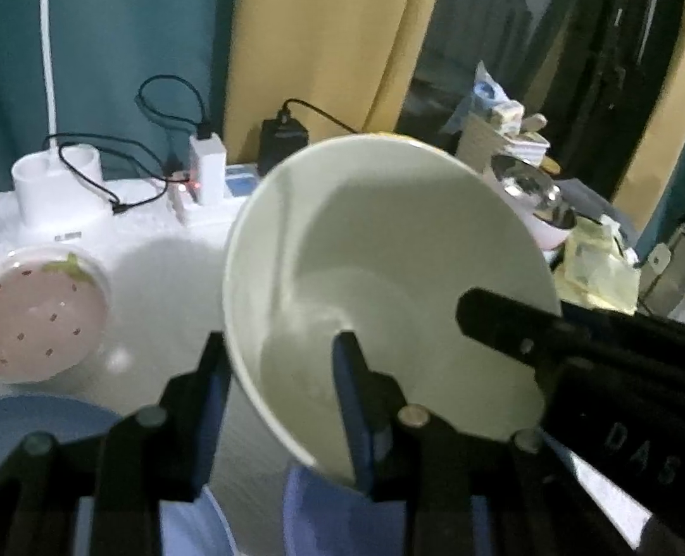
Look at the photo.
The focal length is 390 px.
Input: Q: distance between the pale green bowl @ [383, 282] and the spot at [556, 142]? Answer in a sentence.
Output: The pale green bowl @ [383, 282] and the spot at [556, 142] are 1111 millimeters apart.
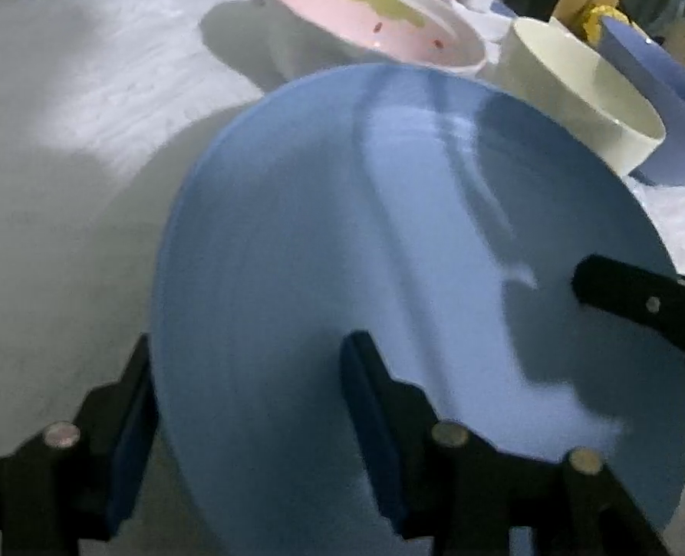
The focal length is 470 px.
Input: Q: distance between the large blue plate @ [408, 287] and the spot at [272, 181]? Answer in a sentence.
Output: The large blue plate @ [408, 287] and the spot at [272, 181] are 56 millimeters apart.
